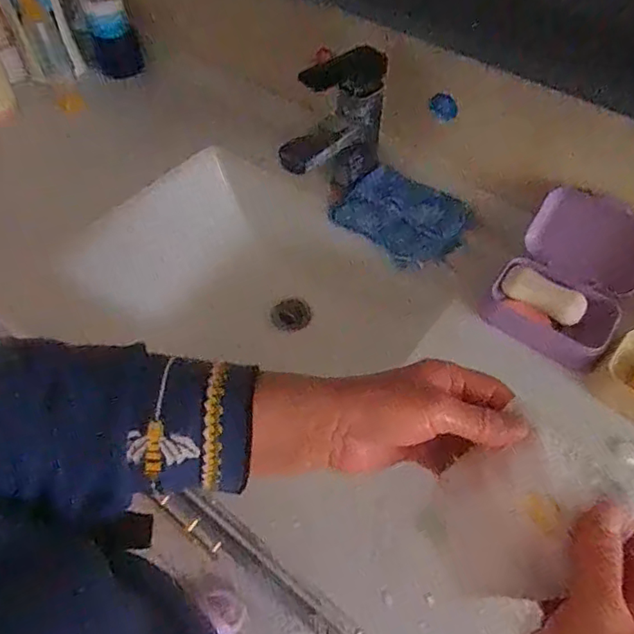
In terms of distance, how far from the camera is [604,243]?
21.87 inches

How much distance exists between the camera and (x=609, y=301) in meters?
0.56

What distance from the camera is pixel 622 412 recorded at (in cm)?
49.9

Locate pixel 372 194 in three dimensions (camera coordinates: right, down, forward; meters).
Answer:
(0.075, -0.162, 0.670)

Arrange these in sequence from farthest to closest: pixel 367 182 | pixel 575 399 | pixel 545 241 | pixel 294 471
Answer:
pixel 367 182, pixel 545 241, pixel 575 399, pixel 294 471

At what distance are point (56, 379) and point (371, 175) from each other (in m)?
0.50

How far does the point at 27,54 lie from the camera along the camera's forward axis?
29.20 inches

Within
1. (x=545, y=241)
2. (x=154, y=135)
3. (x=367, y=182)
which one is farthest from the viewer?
(x=154, y=135)

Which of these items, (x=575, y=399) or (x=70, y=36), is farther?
(x=70, y=36)

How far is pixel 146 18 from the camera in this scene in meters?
0.72

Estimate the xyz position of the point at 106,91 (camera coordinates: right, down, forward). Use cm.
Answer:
(-34.0, -36.6, 83.3)

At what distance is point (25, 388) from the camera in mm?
281

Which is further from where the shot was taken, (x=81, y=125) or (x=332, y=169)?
(x=81, y=125)

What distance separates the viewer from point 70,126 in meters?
0.87

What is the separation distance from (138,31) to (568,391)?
746 millimetres

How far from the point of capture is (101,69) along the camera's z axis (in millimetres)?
796

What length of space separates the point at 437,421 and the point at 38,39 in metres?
0.78

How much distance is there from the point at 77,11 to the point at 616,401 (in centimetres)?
82.8

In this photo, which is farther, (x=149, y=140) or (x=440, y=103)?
(x=149, y=140)

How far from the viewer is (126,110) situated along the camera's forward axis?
0.87m

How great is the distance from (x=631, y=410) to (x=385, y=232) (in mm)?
343

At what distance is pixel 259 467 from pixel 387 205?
0.44 m

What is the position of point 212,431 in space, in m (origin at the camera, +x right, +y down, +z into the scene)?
(-0.061, 0.068, 0.300)
